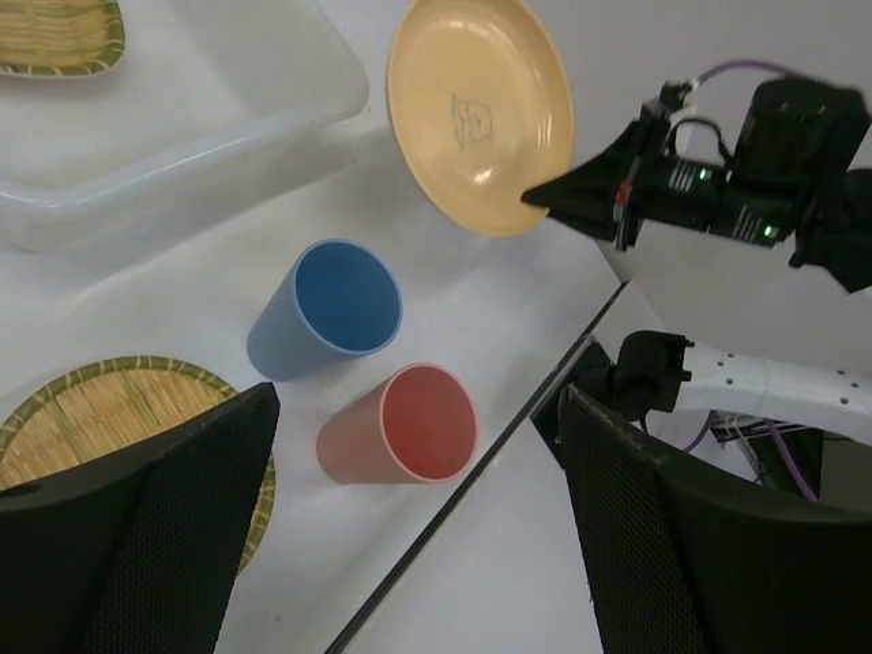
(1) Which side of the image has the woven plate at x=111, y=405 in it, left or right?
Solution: left
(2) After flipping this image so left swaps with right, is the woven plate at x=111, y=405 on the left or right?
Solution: right
